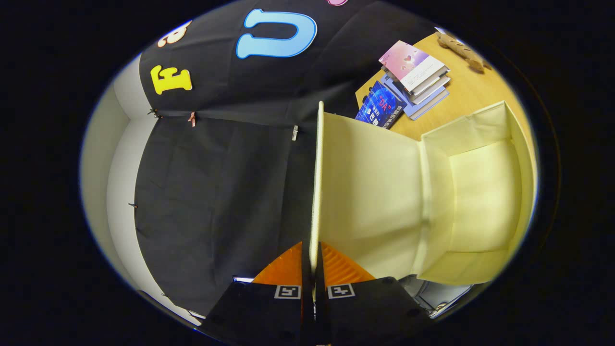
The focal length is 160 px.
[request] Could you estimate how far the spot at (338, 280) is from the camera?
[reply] 7.7 cm.
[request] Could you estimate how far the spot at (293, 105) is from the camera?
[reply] 85.3 cm.
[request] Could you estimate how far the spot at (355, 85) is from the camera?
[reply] 69.8 cm.
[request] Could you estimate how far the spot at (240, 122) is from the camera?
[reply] 88.6 cm.
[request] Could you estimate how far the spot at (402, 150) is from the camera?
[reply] 22.2 cm.
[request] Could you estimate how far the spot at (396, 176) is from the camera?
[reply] 20.6 cm.
